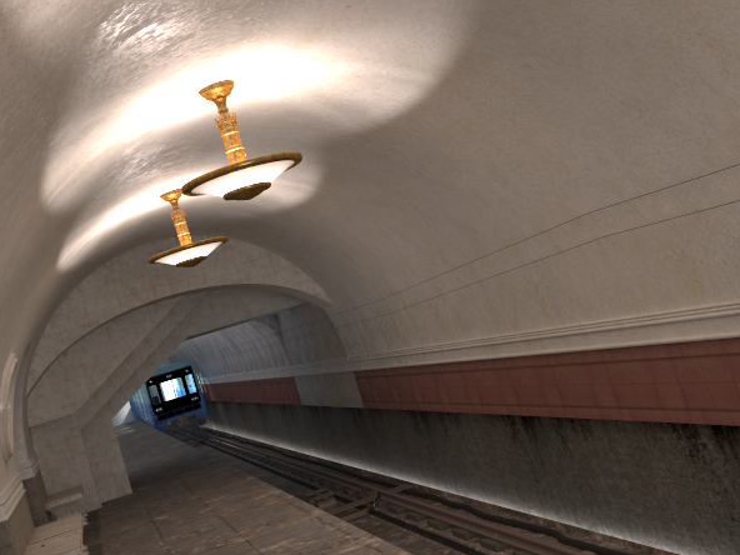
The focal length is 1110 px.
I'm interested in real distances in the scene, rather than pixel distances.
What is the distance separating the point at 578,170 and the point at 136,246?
34.4 feet

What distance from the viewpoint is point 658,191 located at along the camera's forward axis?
827 cm

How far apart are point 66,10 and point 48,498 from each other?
46.9 ft

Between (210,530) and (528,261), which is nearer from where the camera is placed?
(528,261)

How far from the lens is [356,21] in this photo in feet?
25.6

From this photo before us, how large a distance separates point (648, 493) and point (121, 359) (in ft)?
34.9

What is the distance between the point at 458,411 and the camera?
14717mm

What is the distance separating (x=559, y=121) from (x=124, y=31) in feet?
12.1

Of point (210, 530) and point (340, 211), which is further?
point (340, 211)

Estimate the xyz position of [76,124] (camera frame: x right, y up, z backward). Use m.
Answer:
(-1.98, 1.03, -7.36)

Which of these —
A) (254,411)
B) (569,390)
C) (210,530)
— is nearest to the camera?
(569,390)

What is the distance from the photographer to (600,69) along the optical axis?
7528 mm

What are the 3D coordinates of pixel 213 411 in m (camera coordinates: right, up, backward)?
(-6.32, -5.40, -44.58)

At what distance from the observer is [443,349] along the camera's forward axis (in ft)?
47.4

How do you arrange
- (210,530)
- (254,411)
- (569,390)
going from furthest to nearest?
(254,411), (210,530), (569,390)

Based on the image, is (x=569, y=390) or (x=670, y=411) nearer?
(x=670, y=411)

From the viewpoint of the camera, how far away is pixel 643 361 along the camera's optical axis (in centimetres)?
960

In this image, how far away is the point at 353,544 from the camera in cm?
983

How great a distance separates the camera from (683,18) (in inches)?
256

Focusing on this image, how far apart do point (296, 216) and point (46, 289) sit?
3591 mm

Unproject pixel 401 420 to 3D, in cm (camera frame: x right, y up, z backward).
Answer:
(50, -228, -1786)

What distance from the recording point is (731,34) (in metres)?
6.38

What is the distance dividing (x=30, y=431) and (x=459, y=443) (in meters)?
7.68
